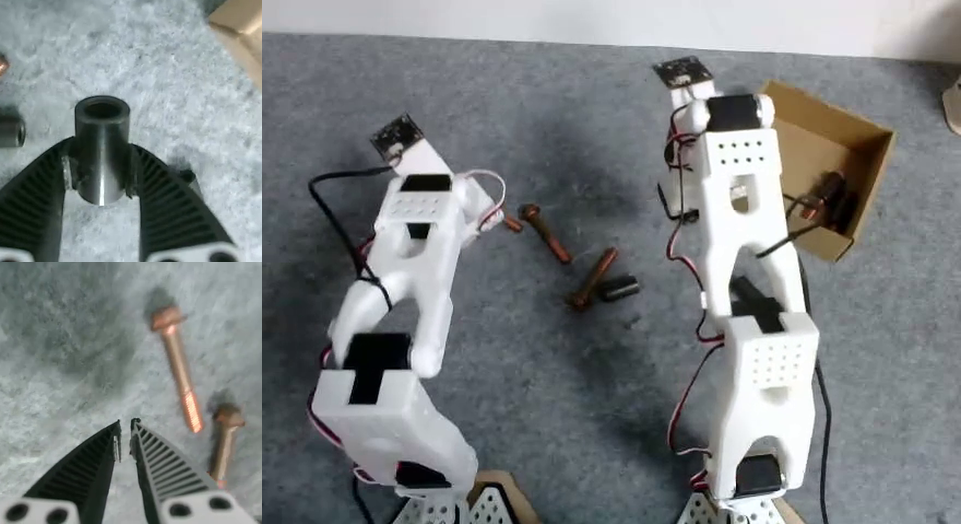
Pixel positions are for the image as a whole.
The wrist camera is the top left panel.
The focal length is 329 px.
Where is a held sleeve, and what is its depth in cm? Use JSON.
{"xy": [103, 133], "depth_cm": 10.6}
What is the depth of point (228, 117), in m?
0.20
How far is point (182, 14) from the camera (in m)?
0.18
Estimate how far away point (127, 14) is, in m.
0.18
